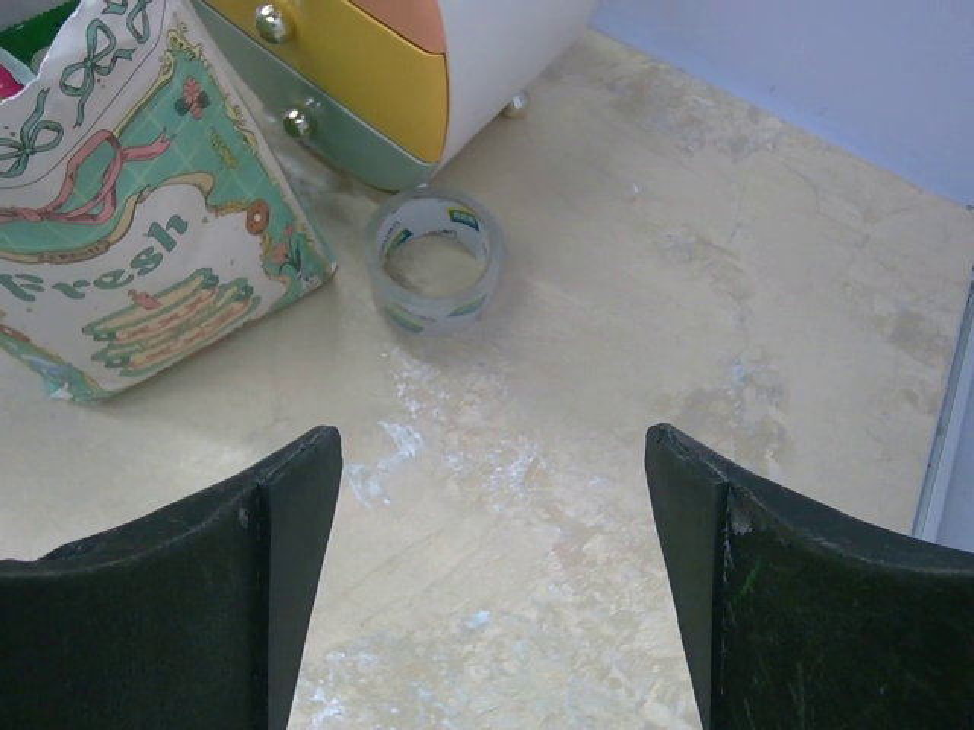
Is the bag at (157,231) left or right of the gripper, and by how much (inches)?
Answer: 6.0 in left.
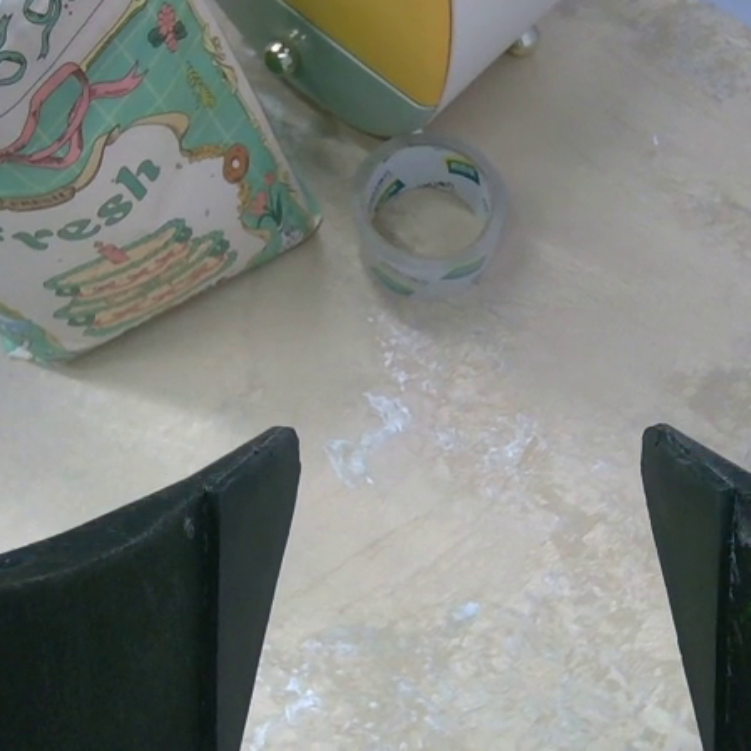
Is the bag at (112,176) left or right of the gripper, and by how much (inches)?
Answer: 5.6 in left.
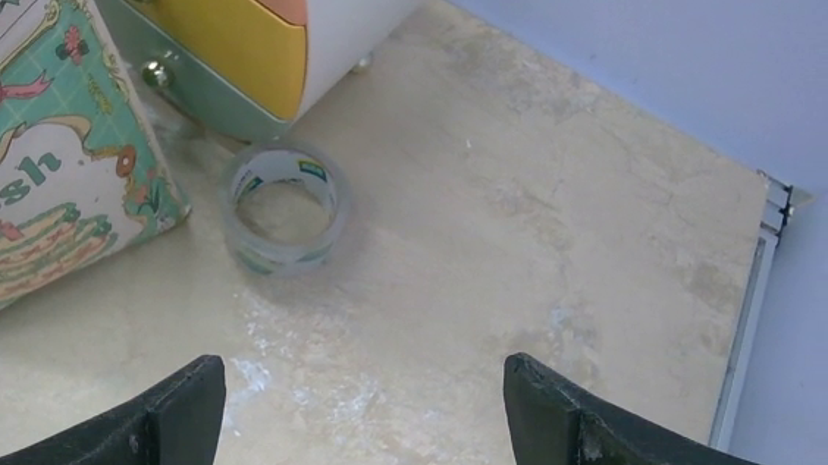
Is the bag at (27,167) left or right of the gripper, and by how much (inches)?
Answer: 6.1 in left.
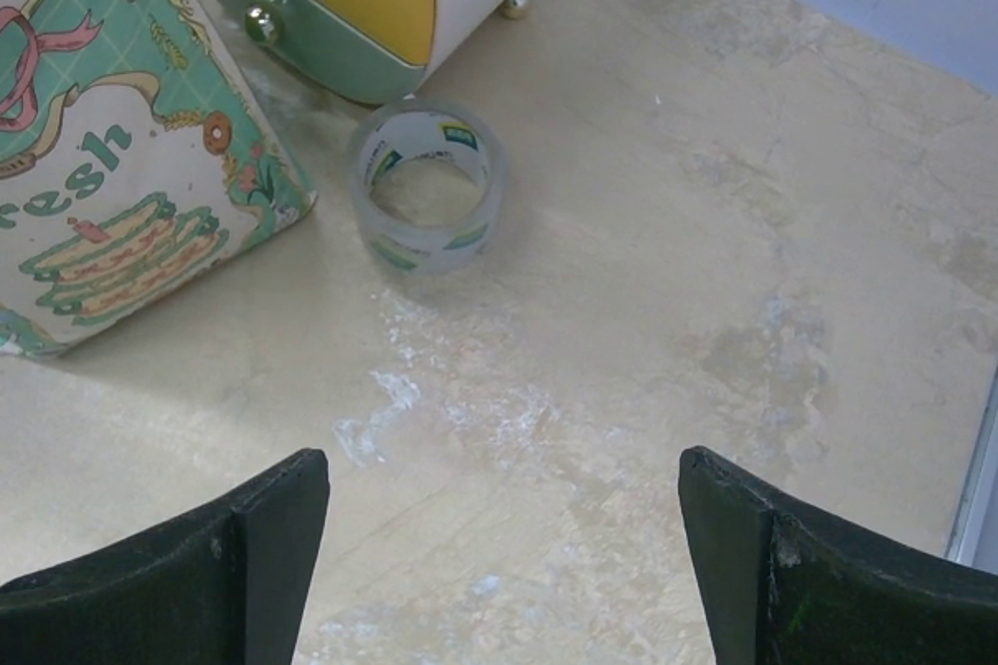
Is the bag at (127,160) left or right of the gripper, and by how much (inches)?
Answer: 6.1 in left.
